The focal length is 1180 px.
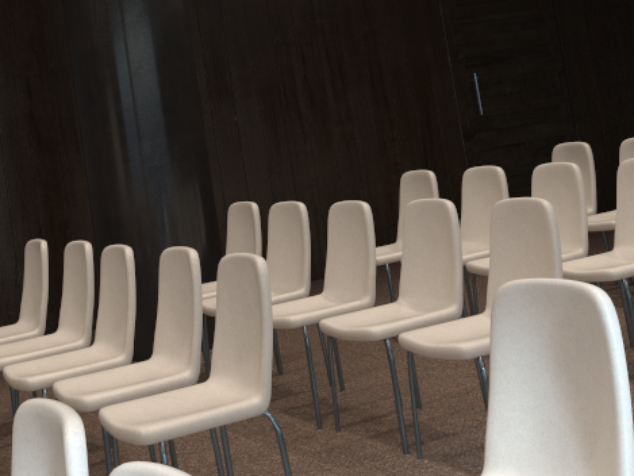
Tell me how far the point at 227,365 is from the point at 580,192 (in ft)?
8.42

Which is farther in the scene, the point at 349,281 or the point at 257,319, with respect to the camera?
the point at 349,281

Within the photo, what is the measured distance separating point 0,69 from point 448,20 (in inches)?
160

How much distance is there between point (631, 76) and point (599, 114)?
1.87 ft

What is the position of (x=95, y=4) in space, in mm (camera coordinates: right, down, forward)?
(-1371, -1427, 7166)

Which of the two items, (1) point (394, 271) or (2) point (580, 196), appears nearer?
(2) point (580, 196)

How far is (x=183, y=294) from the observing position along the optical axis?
4.63m

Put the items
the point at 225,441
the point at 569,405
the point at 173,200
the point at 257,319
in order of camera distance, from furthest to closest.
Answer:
the point at 173,200
the point at 225,441
the point at 257,319
the point at 569,405

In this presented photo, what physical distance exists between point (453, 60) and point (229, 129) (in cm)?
229

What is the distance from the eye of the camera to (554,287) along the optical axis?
2639mm

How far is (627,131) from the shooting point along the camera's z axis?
11485mm

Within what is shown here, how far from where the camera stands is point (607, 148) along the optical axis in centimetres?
1136

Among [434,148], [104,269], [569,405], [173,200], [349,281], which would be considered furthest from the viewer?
[434,148]

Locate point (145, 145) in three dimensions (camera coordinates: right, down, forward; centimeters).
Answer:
(-105, -56, 723)

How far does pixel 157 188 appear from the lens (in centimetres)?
727

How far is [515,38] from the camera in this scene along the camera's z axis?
10864 mm

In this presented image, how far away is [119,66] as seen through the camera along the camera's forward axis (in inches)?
283

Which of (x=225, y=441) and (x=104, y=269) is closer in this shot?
(x=225, y=441)

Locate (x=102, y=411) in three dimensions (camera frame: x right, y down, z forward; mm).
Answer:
(-703, 557, 3986)

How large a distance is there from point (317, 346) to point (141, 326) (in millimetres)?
1102

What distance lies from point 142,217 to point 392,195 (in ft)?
11.1

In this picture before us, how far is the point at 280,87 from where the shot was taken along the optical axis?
9.65 meters

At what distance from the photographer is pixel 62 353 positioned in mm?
5176
